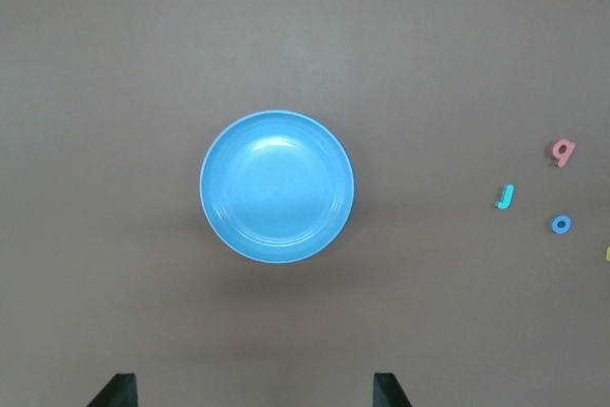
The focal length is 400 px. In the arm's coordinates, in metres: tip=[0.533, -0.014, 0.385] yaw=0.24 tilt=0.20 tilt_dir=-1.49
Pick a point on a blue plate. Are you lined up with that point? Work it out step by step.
Blue plate: at (277, 181)
Going straight down, the gripper lands at: (282, 196)
Gap right in the picture ≈ -0.008 m
Gap up in the picture ≈ 0.019 m
Picture right, in the arm's axes = (cos(yaw), sin(yaw)) = (cos(0.24), sin(0.24)) = (0.971, 0.238)
Picture up, in the arm's axes = (-sin(yaw), cos(yaw)) = (-0.238, 0.971)
Move = gap right × picture right + gap up × picture up = -0.008 × (0.971, 0.238) + 0.019 × (-0.238, 0.971) = (-0.012, 0.017) m
Target = tip + move = (0.533, -0.014) + (-0.012, 0.017) = (0.521, 0.003) m
Distance to move = √((-0.012)² + 0.017²) = 0.021 m
Lined up (within 0.02 m)? 0.021 ≥ 0.02, so no
